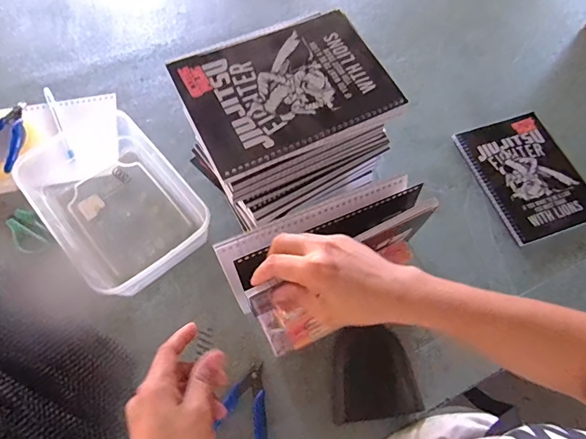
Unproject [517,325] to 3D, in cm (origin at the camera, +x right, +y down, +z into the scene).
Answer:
(18.4, 8.7, 33.3)

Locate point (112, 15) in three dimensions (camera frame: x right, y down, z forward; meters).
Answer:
(-0.327, -0.373, 0.773)

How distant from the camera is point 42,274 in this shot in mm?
538

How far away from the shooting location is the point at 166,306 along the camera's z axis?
538mm

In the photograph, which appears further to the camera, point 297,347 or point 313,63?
point 297,347

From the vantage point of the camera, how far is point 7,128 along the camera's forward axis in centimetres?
63.1

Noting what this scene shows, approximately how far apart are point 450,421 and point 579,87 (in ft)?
1.966

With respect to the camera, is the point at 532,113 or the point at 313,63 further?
the point at 532,113

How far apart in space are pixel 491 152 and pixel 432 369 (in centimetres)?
34.2

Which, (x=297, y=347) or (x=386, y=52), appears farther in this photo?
(x=386, y=52)

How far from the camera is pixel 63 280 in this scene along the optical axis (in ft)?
1.752

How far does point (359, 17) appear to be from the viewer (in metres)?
0.750

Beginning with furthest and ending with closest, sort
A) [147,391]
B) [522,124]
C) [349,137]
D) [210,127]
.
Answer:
[522,124], [349,137], [210,127], [147,391]

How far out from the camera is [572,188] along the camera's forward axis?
0.598m

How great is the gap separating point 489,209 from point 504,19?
1.392ft

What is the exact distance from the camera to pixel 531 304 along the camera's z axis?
0.346 meters

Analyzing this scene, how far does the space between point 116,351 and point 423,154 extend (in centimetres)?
48.8

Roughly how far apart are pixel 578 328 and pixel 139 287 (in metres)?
0.460

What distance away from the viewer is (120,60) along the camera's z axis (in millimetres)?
717

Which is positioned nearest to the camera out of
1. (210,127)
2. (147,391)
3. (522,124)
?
(147,391)

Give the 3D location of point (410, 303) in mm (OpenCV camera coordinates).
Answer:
(92, 66, 321)

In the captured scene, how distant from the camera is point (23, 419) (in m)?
0.429

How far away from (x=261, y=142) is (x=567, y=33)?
67.0 cm
